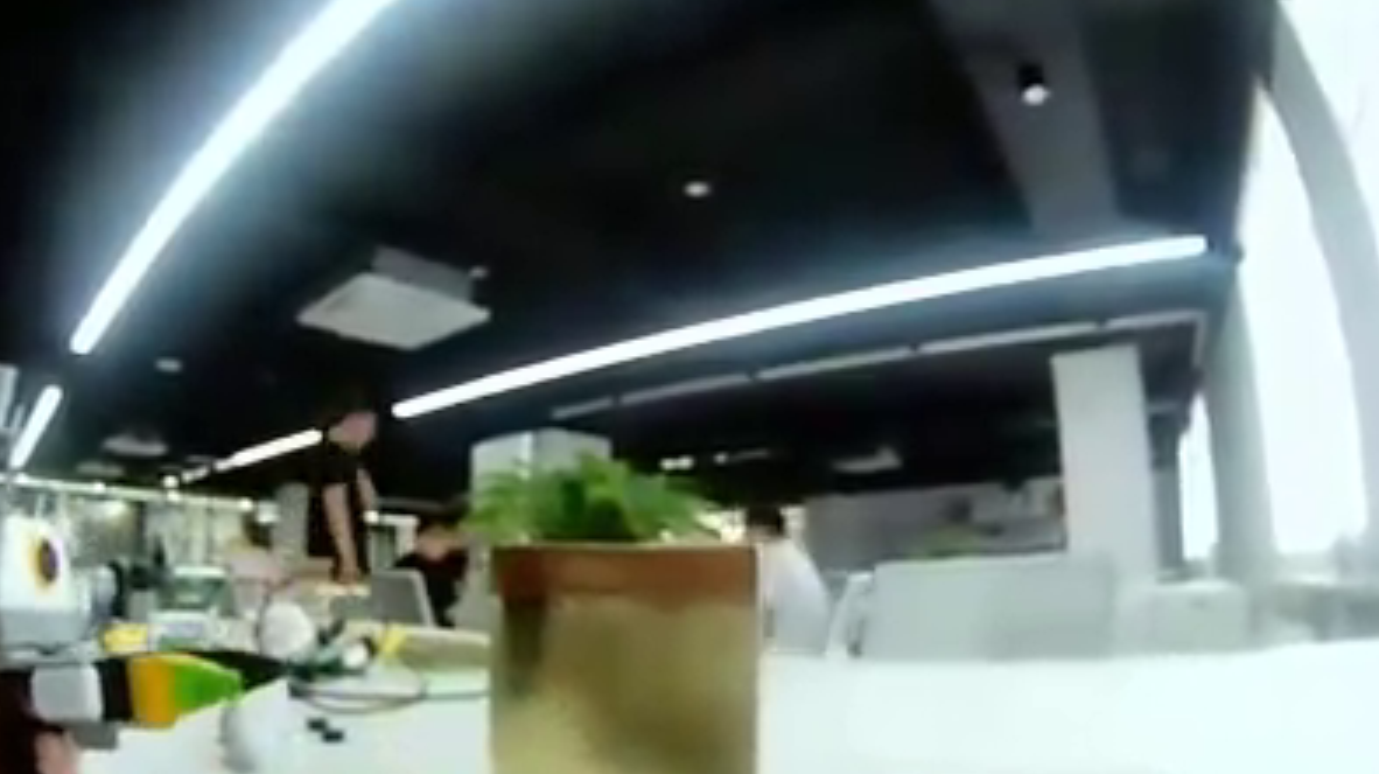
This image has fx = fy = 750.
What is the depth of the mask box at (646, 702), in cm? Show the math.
Real span ≈ 12.4 cm
Edges: (491, 702), (757, 702)
Span in pixels = 757 − 491 = 266 px
Depth = focal length × real span / span in pixels = 750 × 12.4 / 266 = 35.0 cm
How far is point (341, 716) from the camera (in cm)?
63.4
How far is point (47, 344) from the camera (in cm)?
423.9
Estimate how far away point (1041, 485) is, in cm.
494.9
